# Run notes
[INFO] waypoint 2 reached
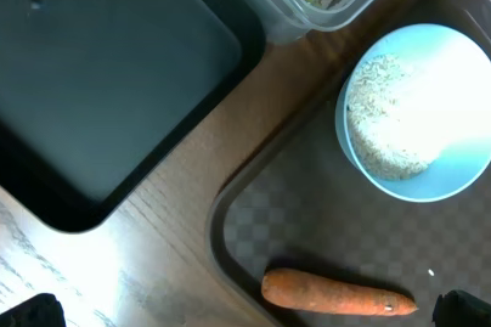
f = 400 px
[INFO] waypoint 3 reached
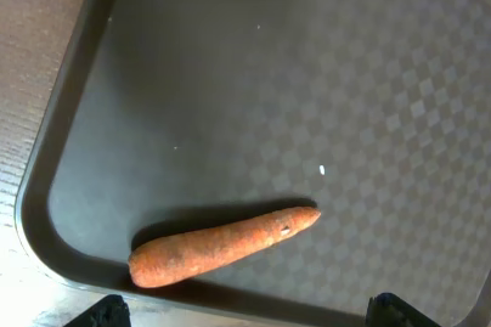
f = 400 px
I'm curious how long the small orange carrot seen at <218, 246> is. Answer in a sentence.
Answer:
It comes to about 13.1 cm.
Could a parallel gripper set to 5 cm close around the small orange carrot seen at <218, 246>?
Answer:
yep
